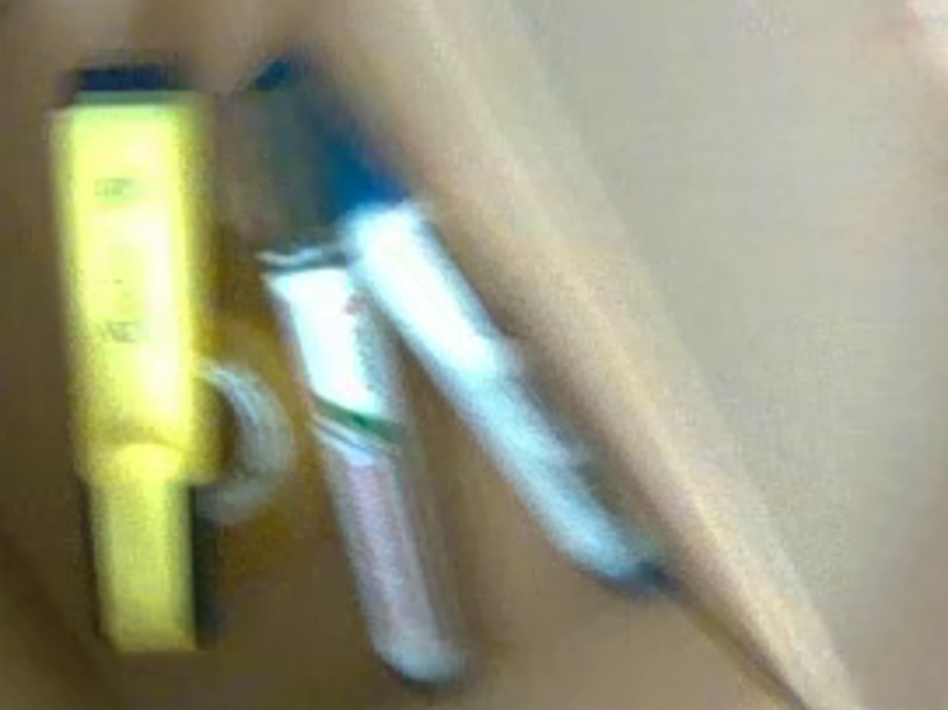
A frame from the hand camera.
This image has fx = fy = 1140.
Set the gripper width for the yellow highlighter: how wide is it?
Maybe 2.8 centimeters.
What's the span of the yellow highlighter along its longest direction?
around 12.5 centimeters
